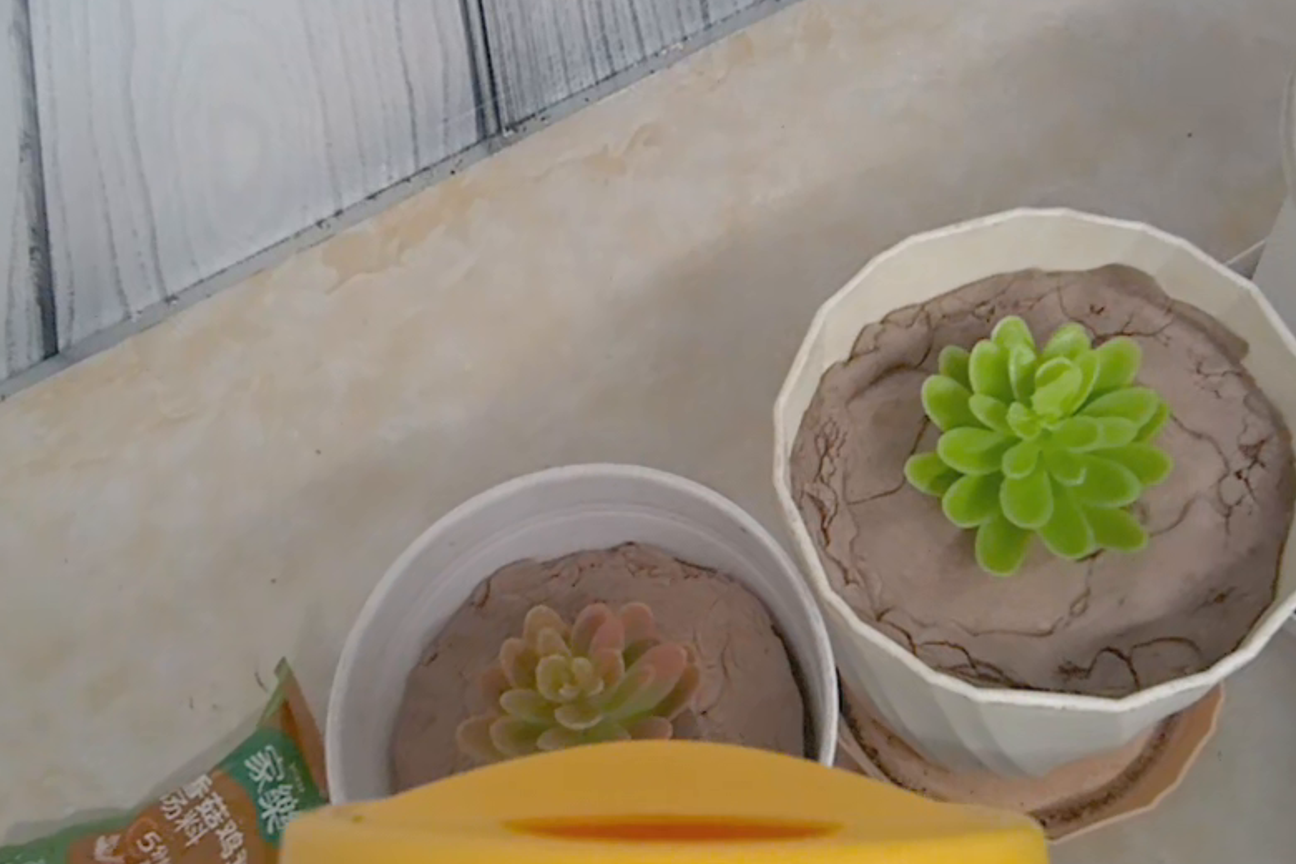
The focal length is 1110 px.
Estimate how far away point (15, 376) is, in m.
0.516
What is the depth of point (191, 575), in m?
0.452
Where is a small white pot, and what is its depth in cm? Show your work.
Position in the image: (996, 730)
Edge pixels: (893, 246), (1201, 696)
Span in pixels = sqrt((1201 - 893)^2 + (696 - 246)^2) = 545 px
True span ≈ 13.7 cm
Depth = focal length * true span / span in pixels = 1110 * 13.7 / 545 = 27.9 cm
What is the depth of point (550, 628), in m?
0.296
